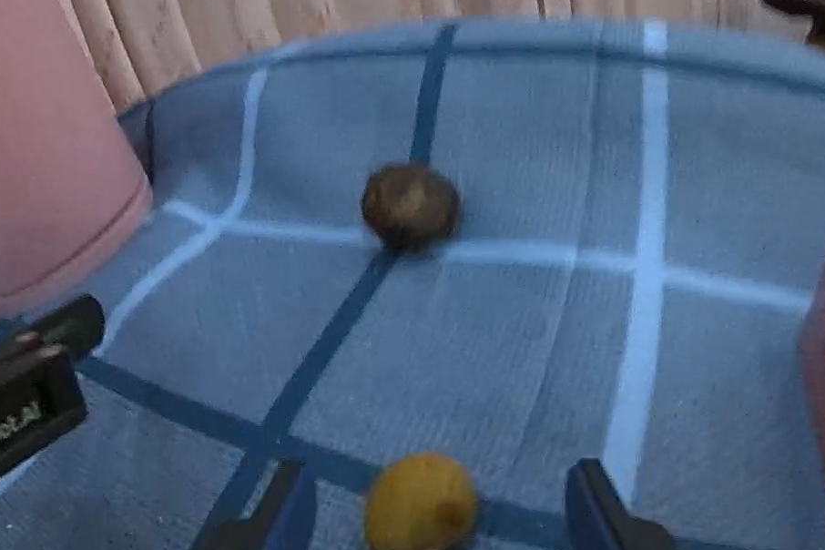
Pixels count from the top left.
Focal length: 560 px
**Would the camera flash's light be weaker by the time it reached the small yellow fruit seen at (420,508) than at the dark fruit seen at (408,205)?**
No

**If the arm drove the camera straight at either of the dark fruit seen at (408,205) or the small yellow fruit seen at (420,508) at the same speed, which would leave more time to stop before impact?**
The dark fruit

